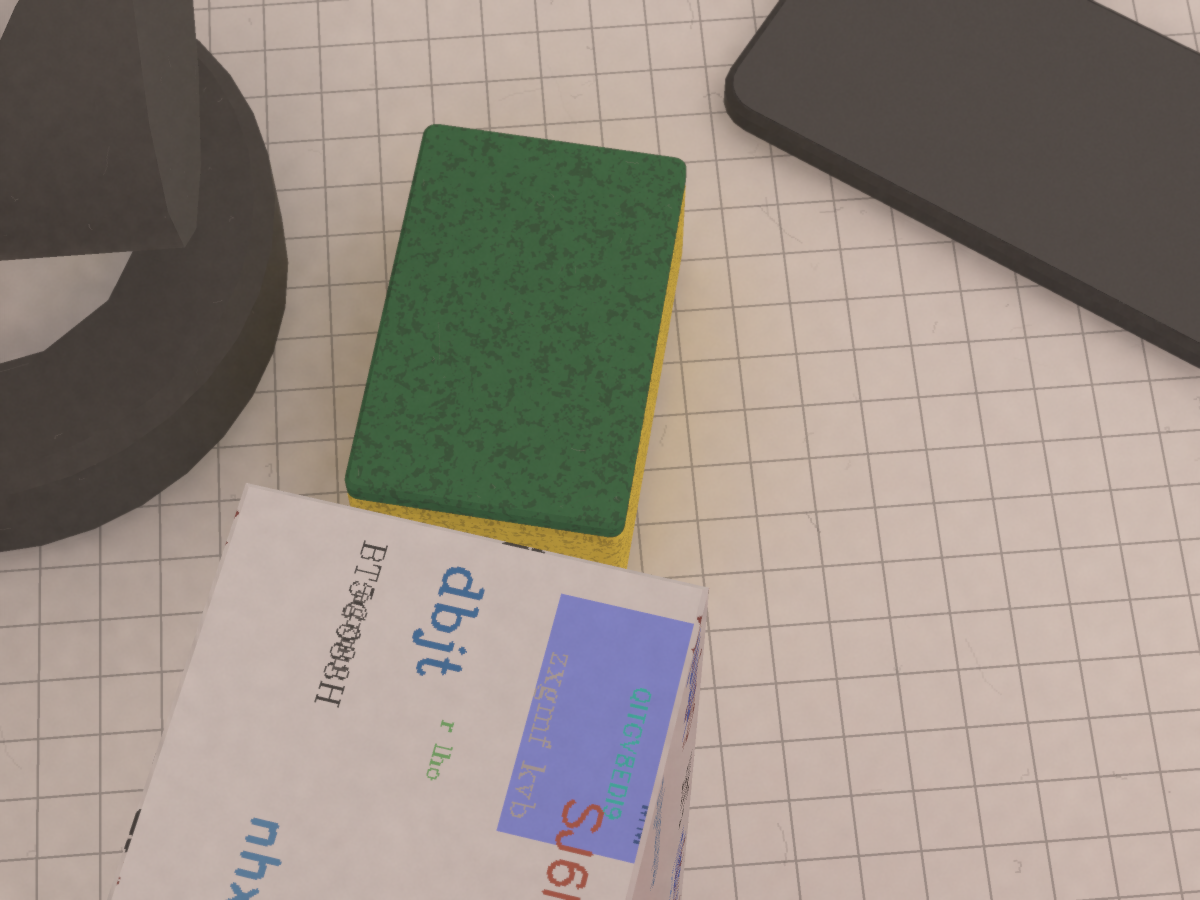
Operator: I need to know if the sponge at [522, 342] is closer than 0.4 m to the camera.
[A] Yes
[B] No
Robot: B
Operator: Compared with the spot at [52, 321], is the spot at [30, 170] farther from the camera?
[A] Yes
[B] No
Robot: B
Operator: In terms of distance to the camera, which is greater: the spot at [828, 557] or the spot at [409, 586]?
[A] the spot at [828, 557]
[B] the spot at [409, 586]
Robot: A
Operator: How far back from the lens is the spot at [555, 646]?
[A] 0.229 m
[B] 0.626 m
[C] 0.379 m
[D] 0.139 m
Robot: C
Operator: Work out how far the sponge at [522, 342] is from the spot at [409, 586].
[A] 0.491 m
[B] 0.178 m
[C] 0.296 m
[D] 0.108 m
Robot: B
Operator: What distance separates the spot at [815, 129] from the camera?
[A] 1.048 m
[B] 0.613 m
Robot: B
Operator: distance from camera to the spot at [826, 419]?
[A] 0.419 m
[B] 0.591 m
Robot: B
